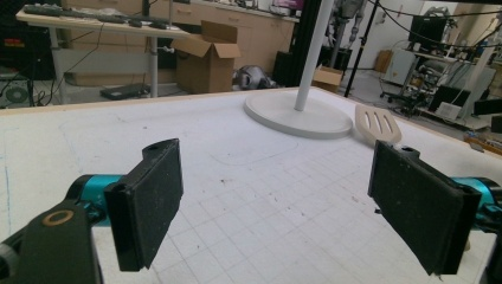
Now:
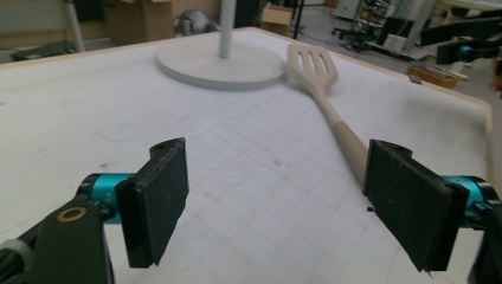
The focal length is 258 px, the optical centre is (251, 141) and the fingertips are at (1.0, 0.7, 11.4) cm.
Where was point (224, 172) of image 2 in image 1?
[312, 199]
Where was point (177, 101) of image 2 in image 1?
[266, 140]
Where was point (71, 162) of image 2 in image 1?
[200, 175]
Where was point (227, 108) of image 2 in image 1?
[307, 151]
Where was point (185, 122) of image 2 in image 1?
[275, 157]
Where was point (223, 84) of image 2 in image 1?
[301, 132]
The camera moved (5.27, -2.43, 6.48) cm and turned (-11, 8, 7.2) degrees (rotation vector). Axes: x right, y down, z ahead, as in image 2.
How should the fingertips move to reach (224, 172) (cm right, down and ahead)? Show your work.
In image 1: (312, 199)
Lens distortion: small
Corrected for the turn = (312, 199) rotated by (11, -8, -7.2) degrees = (277, 142)
Parallax in x = 277 - 224 = 53 px
Pixels from centre = 277 - 251 = 26 px
Depth = (focal length × move right - pixels from centre × move ahead) / parallax = (258 × 5.27 - 26 × 6.48) / 53 = (1359.66 - 168.48) / 53 = 1191.18 / 53 = 22.5 cm
Right of the camera = (x - centre x) × depth / focal length = (224 - 251) × 22.5 / 258 = -2.4 cm
Down from the camera = (y - centre y) × depth / focal length = (172 - 141) × 22.5 / 258 = 2.7 cm
From the fingertips = (right, down, depth) - fingertips = (-2.4, 2.7, 22.5) - (1.0, 0.7, 11.4) = (-3.4, 2.0, 11.1) cm
Would the fingertips close on that exact spot? no
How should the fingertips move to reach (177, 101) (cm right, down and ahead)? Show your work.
In image 1: (266, 140)
Lens distortion: small
Corrected for the turn = (266, 140) rotated by (11, -8, -7.2) degrees = (226, 90)
Parallax in x = 226 - 177 = 49 px
Pixels from centre = 226 - 251 = -25 px
Depth = (focal length × move right - pixels from centre × move ahead) / parallax = (258 × 5.27 - (-25) × 6.48) / 49 = (1359.66 - (-162)) / 49 = 1521.66 / 49 = 31.1 cm
Right of the camera = (x - centre x) × depth / focal length = (177 - 251) × 31.1 / 258 = -8.9 cm
Down from the camera = (y - centre y) × depth / focal length = (101 - 141) × 31.1 / 258 = -4.8 cm
From the fingertips = (right, down, depth) - fingertips = (-8.9, -4.8, 31.1) - (1.0, 0.7, 11.4) = (-9.9, -5.5, 19.7) cm
Would the fingertips close on that exact spot? no
